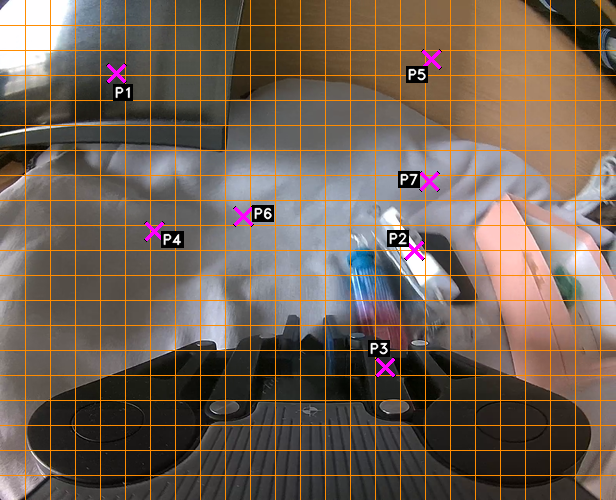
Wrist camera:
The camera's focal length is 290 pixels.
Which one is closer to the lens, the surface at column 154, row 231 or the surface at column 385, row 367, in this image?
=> I'd say the surface at column 385, row 367.
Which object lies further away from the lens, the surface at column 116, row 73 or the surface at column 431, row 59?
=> The surface at column 431, row 59 lies farther out.
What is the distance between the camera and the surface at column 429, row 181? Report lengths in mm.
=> Depth: 253 mm.
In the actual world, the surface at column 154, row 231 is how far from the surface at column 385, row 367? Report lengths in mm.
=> I'd say 192 mm.
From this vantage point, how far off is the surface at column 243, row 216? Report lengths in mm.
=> 241 mm.
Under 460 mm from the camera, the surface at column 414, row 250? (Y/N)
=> Y
